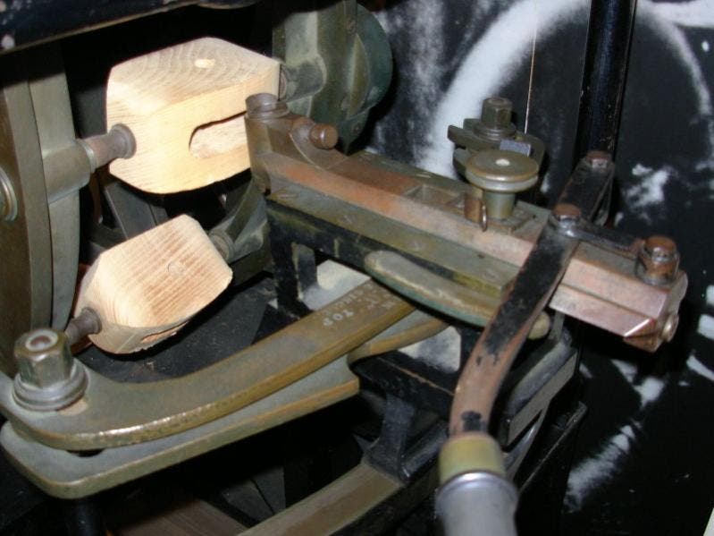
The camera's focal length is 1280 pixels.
The true width of the brass machine arm at pixel 446,227 is 2.6 inches.
To fit around the bolt with washer at pixel 46,371, the fingers should spread 2.6 inches.
Between the brass machine arm at pixel 446,227 and the bolt with washer at pixel 46,371, the distance is 13.4 inches.
The distance from the camera to the bolt with washer at pixel 46,371 comes out to 39.8 inches.
